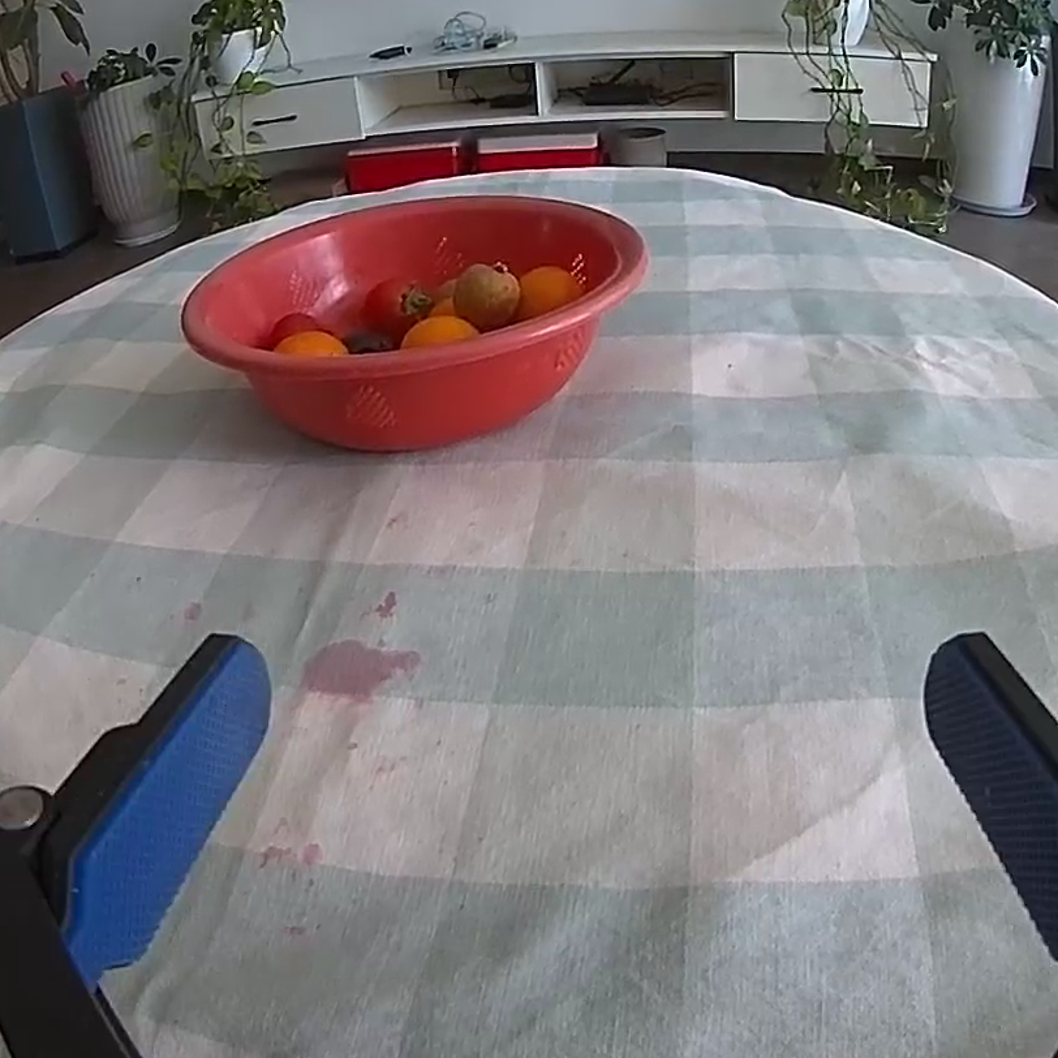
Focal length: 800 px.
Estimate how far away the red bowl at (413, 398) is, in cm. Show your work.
Physical size ≈ 15.3 cm
Edges: (220, 363), (640, 279)
Size in pixels = √((640 − 220)² + (363 − 279)²) = 428 px
Distance = focal length × physical size / size in pixels = 800 × 15.3 / 428 = 28.6 cm
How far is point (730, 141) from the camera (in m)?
2.302
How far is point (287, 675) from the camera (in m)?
0.211
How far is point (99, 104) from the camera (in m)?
1.875
